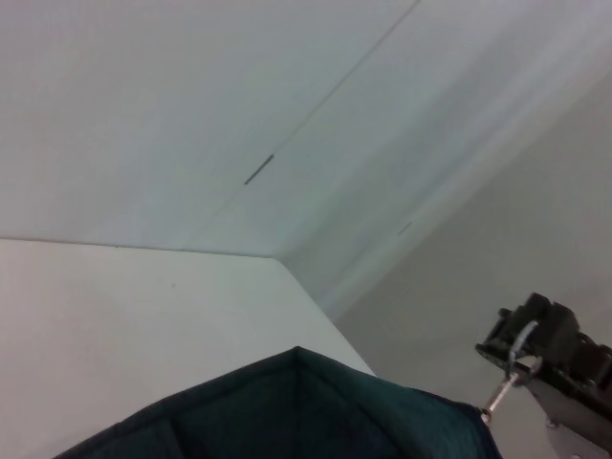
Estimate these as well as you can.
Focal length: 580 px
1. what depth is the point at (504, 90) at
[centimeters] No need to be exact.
93 centimeters
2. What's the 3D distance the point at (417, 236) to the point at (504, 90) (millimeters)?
597 millimeters
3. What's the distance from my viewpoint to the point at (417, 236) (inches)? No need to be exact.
58 inches
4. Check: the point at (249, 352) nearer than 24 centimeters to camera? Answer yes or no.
no
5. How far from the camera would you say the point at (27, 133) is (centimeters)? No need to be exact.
35 centimeters
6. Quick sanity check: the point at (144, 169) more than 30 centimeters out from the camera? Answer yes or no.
yes
